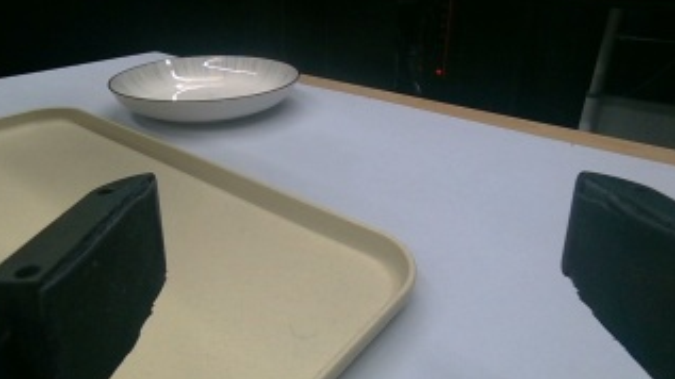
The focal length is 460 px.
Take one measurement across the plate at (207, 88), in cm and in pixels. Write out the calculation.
True size ~ 16.7 cm
Edge pixels: (109, 88), (290, 88)
Size in the image = 290 - 109 = 181 px
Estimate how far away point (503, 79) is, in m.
1.604
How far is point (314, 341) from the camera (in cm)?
18.0
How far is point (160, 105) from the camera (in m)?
0.379
